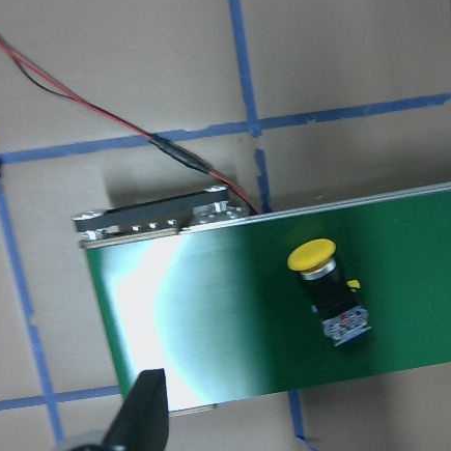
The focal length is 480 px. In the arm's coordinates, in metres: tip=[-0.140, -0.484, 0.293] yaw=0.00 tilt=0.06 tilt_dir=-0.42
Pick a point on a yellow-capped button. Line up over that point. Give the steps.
Yellow-capped button: pixel (312, 254)
Where the gripper would land: (273, 237)
Error right in the image ≈ 0.030 m
Error up in the image ≈ -0.014 m
Image right, in the arm's axes = (cos(yaw), sin(yaw)) = (cos(0.00), sin(0.00)) = (1.000, 0.000)
Image up, in the arm's axes = (-sin(yaw), cos(yaw)) = (0.000, 1.000)
Move = error right * image right + error up * image up = 0.030 * (1.000, 0.000) + (-0.014) * (0.000, 1.000) = (0.030, -0.014) m
Target = tip + move = (-0.140, -0.484) + (0.030, -0.014) = (-0.110, -0.498) m
Length of the move = sqrt(0.030^2 + (-0.014)^2) = 0.033 m
Already lined up (within 0.02 m)? 0.033 >= 0.02, so no
